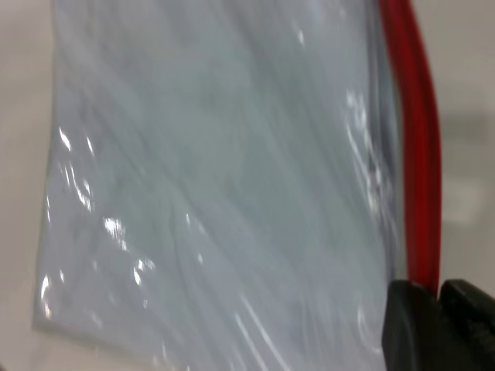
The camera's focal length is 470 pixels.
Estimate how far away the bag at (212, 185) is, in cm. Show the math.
Actual size ≈ 19.4 cm
Edges: (46, 185), (400, 185)
Size in the image = 400 - 46 = 354 px
Distance = focal length · actual size / size in the image = 470 · 19.4 / 354 = 25.8 cm
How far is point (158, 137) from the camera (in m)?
0.253
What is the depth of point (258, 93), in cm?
23.7
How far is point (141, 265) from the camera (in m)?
0.261
